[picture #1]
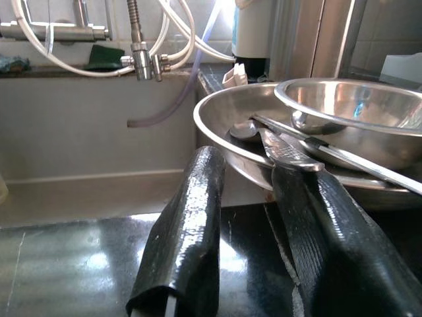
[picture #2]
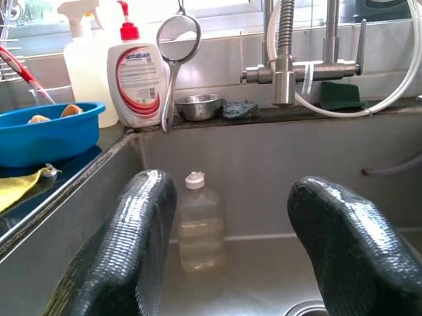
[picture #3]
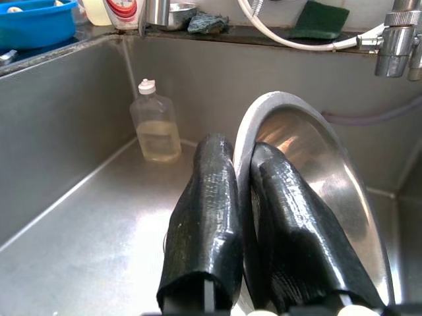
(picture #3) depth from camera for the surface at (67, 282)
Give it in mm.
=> 348 mm
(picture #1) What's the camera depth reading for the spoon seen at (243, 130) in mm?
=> 214 mm
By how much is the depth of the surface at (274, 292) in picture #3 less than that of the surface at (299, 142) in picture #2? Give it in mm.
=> 447 mm
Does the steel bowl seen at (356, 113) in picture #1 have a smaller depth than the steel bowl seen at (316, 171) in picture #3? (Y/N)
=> N
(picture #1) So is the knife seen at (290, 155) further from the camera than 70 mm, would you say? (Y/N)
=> Y
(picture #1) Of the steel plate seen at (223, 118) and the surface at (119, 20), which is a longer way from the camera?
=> The surface at (119, 20)
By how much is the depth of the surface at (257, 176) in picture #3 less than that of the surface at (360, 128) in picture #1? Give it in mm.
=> 72 mm
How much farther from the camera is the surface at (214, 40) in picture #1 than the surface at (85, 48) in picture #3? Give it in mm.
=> 94 mm
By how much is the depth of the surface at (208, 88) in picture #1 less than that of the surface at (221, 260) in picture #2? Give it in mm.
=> 121 mm
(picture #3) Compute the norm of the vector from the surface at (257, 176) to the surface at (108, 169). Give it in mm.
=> 500 mm
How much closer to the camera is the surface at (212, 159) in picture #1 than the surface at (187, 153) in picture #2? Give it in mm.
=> 432 mm
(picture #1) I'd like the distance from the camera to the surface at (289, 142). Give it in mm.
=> 189 mm
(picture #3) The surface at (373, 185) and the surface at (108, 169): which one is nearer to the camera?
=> The surface at (373, 185)
